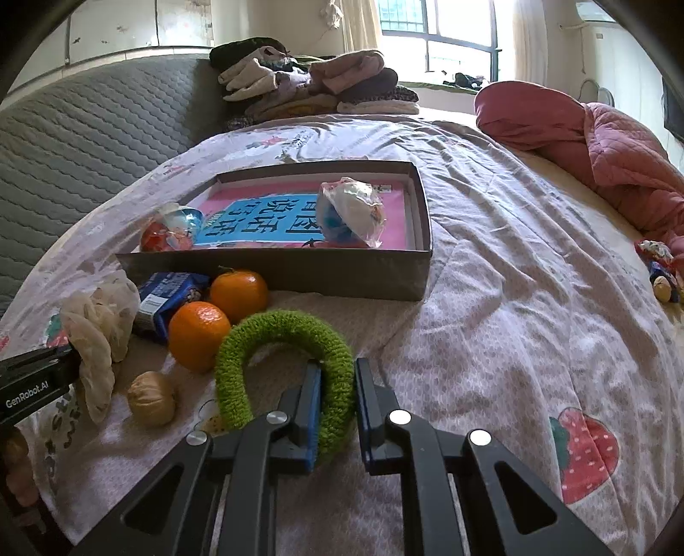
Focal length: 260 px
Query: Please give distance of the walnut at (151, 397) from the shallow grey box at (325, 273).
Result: 13 cm
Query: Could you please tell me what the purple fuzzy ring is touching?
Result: The fuzzy ring is actually green rather than purple, and it is touching the gripper's jaws.
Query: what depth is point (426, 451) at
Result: 6 cm
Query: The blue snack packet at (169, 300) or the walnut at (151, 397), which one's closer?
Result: the walnut
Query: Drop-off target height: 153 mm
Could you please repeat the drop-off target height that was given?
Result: The drop-off target height given is 153 mm.
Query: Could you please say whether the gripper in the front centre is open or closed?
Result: Partly open
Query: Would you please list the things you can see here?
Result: I can see a bed with a patterned sheet, a shallow box holding wrapped items, two orange fruits, a blue packet, a walnut, a fuzzy ring, a pink quilt, a pile of folded clothes, a window and robot grippers.
